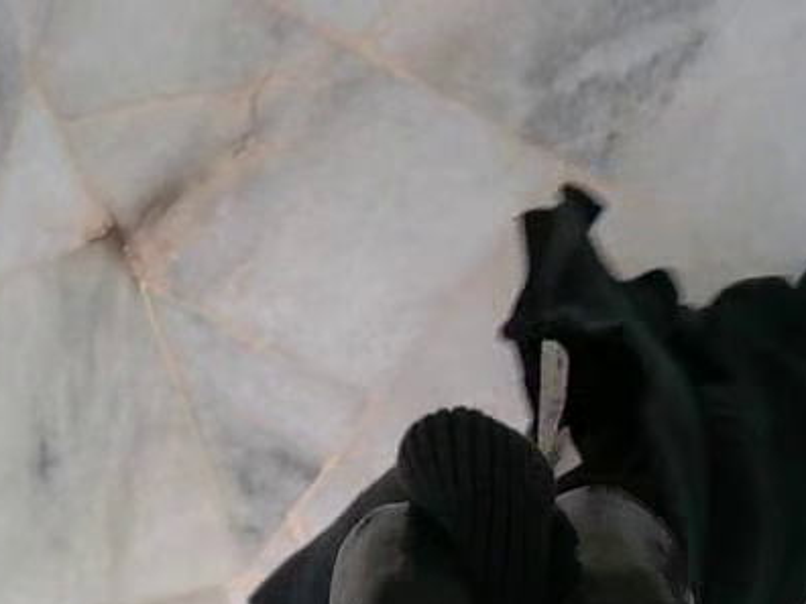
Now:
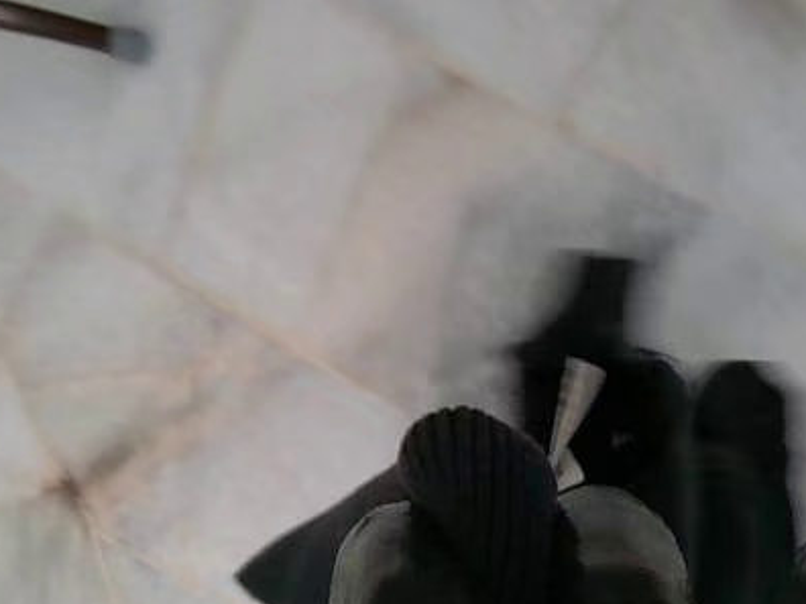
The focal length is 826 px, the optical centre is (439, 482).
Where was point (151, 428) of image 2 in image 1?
[205, 159]
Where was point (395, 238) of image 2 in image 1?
out of view
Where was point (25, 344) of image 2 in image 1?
[60, 74]
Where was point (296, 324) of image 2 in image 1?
[370, 24]
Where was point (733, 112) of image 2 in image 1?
out of view
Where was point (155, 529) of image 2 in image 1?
[212, 276]
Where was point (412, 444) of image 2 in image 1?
on the gripper
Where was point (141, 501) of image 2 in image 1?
[195, 244]
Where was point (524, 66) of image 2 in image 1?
out of view
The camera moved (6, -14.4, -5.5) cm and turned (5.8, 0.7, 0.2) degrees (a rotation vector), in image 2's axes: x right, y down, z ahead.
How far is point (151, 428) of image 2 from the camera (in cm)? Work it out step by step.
Match in image 1: (205, 159)
Lens distortion: small
Without the rotation = (205, 159) rotated by (-5.8, -0.7, -0.2) degrees = (201, 252)
Shift in y = 252 - 428 = -176 px
Pixels from centre = 252 - 482 = -230 px
Depth = (focal length * move down - pixels from centre * move ahead) / shift = (826 * (-14.4) - (-230) * (-5.5)) / (-176) = (-11894.4 - 1265) / (-176) = -13159.4 / (-176) = 74.8 cm
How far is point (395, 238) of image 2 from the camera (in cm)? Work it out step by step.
Match in image 1: out of view, so can't triangulate
Estimated depth ~ 66.5 cm
